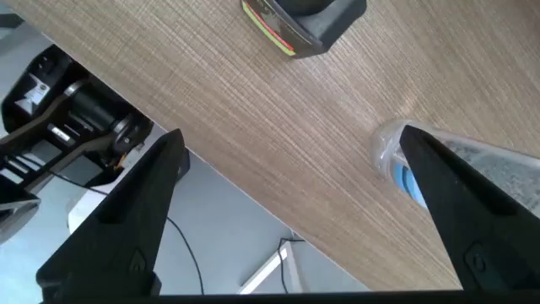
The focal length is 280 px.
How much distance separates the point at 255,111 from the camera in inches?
9.24

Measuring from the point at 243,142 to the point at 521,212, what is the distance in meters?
0.192

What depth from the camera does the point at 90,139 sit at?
2.257ft

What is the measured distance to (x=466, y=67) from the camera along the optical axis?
9.62 inches

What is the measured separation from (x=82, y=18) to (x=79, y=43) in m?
0.018

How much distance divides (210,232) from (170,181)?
1.053 meters

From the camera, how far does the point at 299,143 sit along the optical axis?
0.247 metres

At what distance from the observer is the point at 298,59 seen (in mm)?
227

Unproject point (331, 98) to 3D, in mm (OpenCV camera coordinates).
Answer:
(53, -46, 239)

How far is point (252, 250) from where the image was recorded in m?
1.132

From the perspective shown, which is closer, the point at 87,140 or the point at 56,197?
the point at 87,140

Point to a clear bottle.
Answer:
[395, 162]

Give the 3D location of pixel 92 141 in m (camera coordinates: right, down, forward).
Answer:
(-0.447, -0.027, 0.691)

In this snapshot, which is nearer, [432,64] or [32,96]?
[432,64]

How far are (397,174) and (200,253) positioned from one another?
1.057 metres

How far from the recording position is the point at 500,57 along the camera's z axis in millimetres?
245

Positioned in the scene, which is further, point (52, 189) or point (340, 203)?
point (52, 189)

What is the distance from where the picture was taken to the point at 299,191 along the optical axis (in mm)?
259
